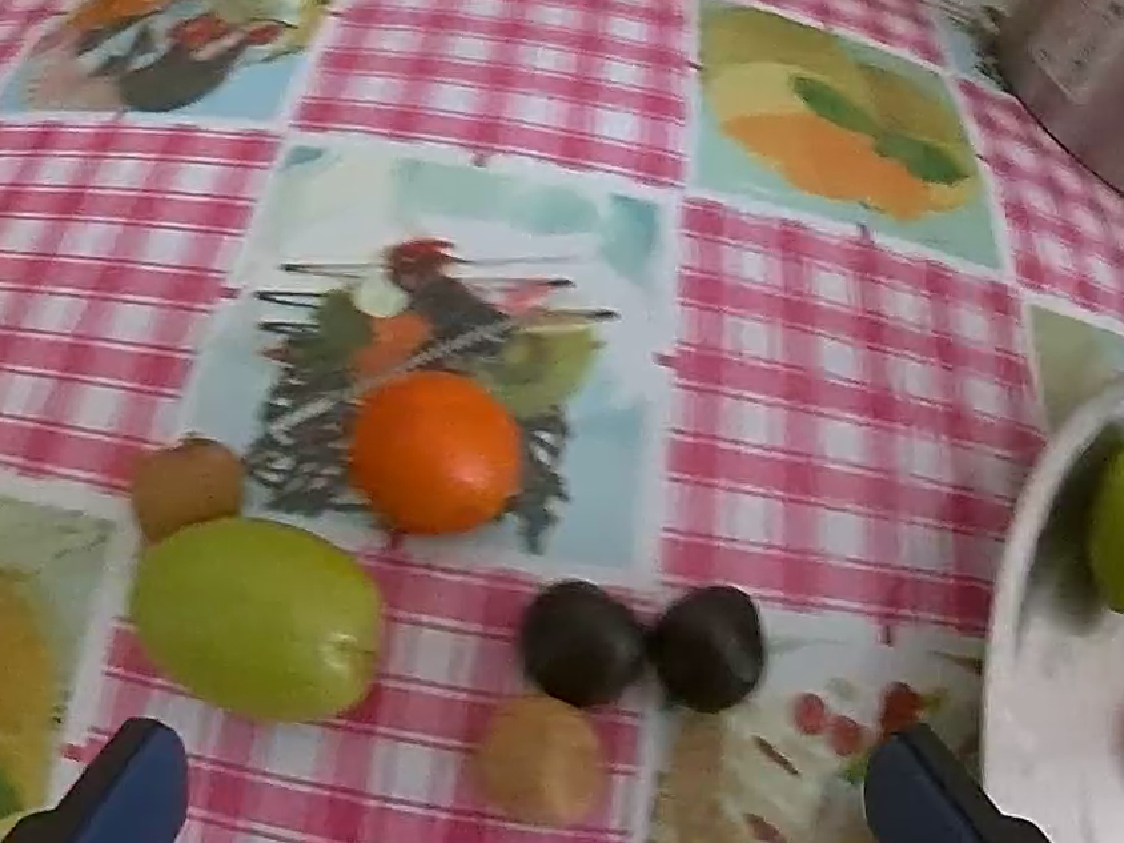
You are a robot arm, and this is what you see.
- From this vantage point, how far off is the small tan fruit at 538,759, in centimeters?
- From the viewpoint of this photo, the small tan fruit at 538,759 is 14.9 centimeters away.
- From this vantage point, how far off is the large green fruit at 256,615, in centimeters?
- From the viewpoint of this photo, the large green fruit at 256,615 is 14.2 centimeters away.
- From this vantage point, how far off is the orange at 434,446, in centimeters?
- From the viewpoint of this photo, the orange at 434,446 is 16.5 centimeters away.
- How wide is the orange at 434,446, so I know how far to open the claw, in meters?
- The real-world width of the orange at 434,446 is close to 0.036 meters.
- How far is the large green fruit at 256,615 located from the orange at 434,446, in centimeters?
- A straight line from the large green fruit at 256,615 to the orange at 434,446 would be 5.0 centimeters long.
